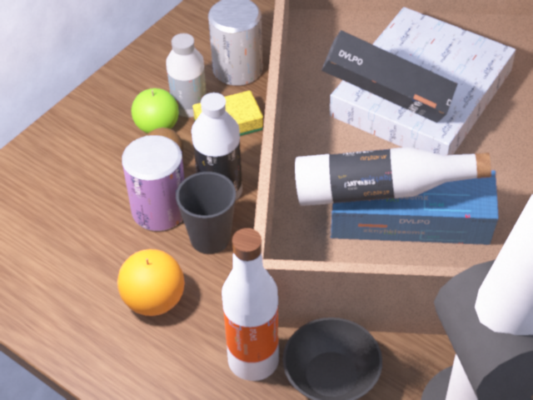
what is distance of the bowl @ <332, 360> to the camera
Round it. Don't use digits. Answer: Four feet.
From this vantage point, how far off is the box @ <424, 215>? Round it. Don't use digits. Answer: Four feet.
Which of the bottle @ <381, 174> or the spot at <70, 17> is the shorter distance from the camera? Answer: The bottle @ <381, 174>.
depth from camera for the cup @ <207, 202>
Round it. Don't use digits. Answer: Four feet.
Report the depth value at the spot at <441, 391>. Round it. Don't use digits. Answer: Four feet.
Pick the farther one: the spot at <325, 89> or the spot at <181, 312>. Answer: The spot at <325, 89>.
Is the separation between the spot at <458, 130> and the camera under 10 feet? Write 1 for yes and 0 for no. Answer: 1
